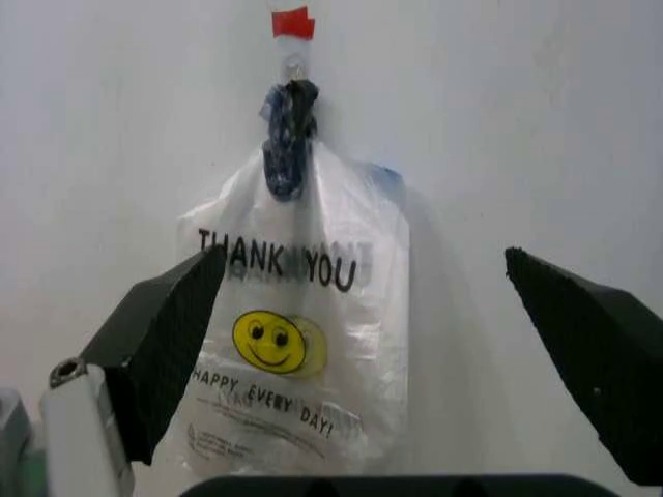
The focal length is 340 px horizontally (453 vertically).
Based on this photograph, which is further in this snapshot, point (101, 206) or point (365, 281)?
point (101, 206)

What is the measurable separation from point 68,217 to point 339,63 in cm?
47.3

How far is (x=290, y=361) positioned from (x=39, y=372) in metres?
0.473

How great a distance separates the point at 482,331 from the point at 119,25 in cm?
62.1

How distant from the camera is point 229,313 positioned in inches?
18.31

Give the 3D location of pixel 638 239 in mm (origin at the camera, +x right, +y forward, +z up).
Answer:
(371, 398, 13)

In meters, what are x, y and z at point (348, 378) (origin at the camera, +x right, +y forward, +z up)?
(0.023, 0.380, -0.105)

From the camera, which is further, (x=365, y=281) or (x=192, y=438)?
(x=192, y=438)

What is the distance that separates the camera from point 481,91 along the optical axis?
420mm

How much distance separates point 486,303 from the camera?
0.434 metres

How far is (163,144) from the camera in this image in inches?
19.91

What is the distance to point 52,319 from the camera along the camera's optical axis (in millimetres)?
565

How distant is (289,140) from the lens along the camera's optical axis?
431 millimetres

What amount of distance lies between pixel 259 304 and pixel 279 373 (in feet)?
0.239

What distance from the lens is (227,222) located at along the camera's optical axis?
463 millimetres

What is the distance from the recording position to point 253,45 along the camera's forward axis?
470mm

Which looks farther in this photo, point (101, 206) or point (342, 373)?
point (101, 206)

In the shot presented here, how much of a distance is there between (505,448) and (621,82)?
0.365 metres

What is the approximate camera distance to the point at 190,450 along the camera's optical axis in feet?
1.577

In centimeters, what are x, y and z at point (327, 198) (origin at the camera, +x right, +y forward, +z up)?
(0.0, 42.0, 5.2)

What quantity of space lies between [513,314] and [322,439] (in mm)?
267
